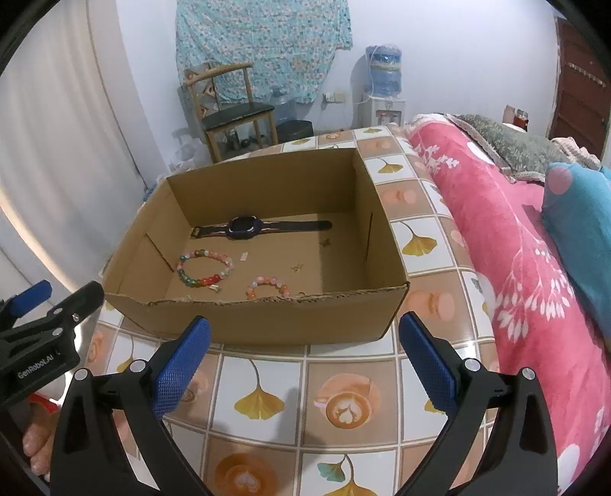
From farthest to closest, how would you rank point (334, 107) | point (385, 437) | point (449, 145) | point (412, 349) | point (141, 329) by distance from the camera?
point (334, 107) → point (449, 145) → point (141, 329) → point (385, 437) → point (412, 349)

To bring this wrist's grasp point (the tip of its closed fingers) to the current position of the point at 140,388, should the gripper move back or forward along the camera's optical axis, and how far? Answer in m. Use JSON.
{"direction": "back", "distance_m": 0.077}

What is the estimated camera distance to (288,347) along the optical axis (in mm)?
240

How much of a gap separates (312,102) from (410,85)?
78.2cm

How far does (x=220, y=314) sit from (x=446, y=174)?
466 mm

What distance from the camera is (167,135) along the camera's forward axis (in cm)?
133.8

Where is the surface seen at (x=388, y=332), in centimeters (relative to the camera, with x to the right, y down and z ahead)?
(9.5, 8.8, 23.5)

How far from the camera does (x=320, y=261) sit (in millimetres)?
310

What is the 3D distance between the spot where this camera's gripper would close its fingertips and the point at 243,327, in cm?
9.4

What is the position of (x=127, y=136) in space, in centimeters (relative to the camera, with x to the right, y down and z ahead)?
(-123.4, -81.4, 115.4)

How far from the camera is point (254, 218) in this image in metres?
0.361

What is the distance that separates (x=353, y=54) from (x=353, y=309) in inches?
72.67

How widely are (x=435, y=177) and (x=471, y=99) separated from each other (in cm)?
181.8

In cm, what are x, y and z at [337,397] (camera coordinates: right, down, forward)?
(3.4, 14.4, 19.8)

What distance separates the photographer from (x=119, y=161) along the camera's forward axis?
1149 millimetres

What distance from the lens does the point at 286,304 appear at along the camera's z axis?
16.0 cm

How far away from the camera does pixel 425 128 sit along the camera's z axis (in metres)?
0.499

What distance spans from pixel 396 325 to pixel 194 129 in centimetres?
205.0

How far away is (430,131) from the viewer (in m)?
0.481

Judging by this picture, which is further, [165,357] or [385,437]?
[385,437]

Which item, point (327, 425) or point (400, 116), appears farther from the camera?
point (400, 116)

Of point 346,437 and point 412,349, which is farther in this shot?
point 346,437

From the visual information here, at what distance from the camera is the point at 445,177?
15.46 inches

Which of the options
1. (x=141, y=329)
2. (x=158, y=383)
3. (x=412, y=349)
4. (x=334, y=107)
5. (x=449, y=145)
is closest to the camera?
(x=158, y=383)

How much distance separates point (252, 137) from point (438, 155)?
1640mm

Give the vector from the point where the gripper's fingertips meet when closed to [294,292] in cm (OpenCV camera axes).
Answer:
(-1.1, 1.3, 15.4)

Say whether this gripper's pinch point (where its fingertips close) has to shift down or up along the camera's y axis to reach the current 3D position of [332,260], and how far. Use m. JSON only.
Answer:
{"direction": "up", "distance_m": 0.025}
